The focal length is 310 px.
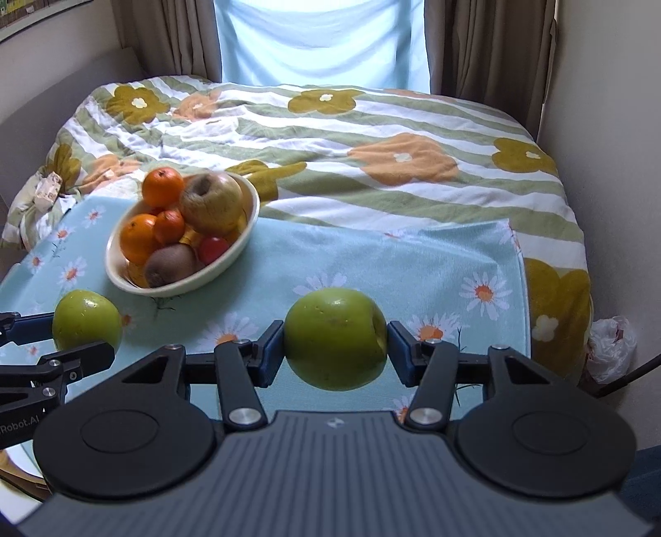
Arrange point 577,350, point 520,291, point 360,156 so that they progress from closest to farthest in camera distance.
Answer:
point 520,291
point 577,350
point 360,156

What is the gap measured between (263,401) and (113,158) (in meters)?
1.146

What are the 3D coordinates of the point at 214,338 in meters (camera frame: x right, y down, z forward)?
(-0.107, 0.075, 0.255)

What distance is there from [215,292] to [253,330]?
0.063 meters

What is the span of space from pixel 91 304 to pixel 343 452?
181 millimetres

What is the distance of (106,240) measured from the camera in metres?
0.355

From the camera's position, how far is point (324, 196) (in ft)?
2.193

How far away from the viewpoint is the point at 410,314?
26.3 centimetres

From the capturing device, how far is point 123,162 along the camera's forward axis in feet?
2.979

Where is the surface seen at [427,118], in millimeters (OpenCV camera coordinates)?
(308, -451, 917)

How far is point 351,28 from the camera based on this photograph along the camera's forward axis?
3.873 feet

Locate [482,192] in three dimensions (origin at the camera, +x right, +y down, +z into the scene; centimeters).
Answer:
(33.8, -14.1, 63.5)

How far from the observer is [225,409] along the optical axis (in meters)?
0.060

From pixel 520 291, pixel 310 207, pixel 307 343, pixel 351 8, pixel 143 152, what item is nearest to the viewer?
pixel 307 343

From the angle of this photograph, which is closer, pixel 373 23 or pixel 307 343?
pixel 307 343

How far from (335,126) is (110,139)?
2.996 ft

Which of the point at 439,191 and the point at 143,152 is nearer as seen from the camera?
the point at 439,191

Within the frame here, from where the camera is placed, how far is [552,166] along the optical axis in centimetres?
71.5

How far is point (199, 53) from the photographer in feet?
4.260

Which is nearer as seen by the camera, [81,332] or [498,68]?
[81,332]

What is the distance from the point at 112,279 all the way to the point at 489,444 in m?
0.336

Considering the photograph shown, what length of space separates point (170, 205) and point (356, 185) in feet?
1.421

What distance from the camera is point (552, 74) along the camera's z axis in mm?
843
